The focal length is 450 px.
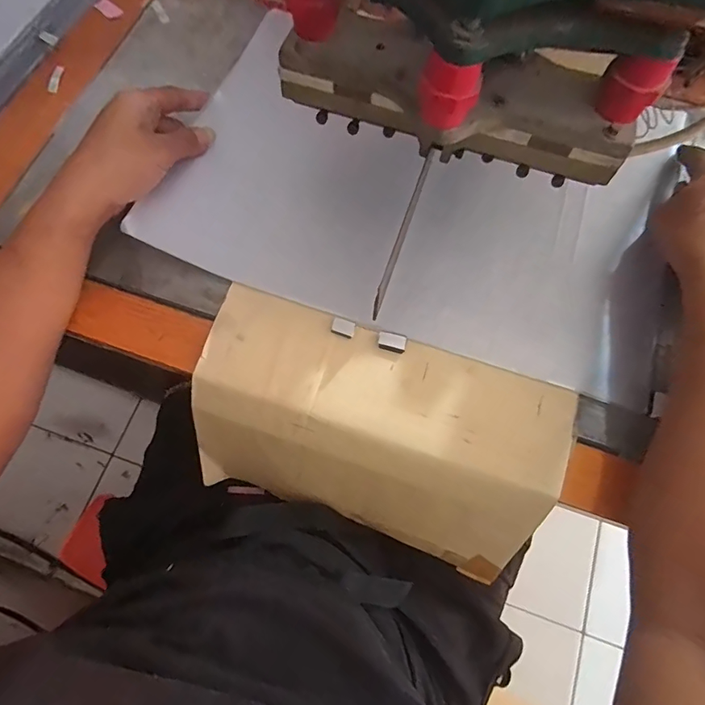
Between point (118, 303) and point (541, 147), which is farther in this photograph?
point (118, 303)

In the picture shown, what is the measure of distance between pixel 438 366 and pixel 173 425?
0.356 m

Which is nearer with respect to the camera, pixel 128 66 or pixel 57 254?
pixel 57 254

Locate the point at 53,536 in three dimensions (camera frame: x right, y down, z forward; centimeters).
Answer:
(-75.9, 46.7, 112.5)

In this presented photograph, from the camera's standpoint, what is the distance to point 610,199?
1.429 feet

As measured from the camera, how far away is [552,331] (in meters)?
0.383

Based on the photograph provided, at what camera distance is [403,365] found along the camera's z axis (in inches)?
14.71

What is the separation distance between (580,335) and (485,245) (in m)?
0.113

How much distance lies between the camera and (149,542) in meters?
0.458

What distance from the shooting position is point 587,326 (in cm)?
38.5

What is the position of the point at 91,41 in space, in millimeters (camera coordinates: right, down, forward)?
(-287, -342, 496)

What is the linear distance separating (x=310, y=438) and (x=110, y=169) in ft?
0.889

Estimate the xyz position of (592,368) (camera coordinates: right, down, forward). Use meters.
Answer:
(0.199, 0.013, 0.375)

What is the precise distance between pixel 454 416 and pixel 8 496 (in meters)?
1.232

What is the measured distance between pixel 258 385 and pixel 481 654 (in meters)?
0.331

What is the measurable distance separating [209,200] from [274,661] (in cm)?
39.0

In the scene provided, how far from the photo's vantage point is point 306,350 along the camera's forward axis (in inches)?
14.78

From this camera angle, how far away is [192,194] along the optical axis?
0.429 meters

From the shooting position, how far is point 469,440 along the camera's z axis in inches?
14.11

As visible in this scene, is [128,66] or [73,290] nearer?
[73,290]

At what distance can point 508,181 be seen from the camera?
0.434m

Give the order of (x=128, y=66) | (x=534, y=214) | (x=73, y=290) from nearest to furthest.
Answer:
(x=73, y=290), (x=534, y=214), (x=128, y=66)

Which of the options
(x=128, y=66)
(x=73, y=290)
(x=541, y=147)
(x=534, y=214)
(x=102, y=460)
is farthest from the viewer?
(x=102, y=460)
